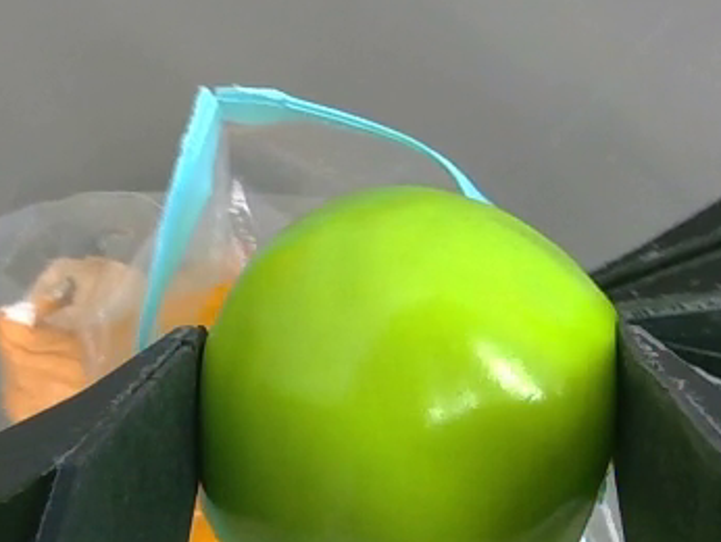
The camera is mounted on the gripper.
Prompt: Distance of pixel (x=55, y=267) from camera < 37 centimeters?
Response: yes

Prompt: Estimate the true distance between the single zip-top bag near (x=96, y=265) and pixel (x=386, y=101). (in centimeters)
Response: 13.4 centimeters

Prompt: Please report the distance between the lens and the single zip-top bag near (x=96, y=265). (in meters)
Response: 0.273 meters

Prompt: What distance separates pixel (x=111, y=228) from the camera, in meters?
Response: 0.288 meters

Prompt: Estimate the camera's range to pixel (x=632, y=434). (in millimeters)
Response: 125 millimeters

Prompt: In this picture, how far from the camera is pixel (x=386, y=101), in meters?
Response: 0.335 meters

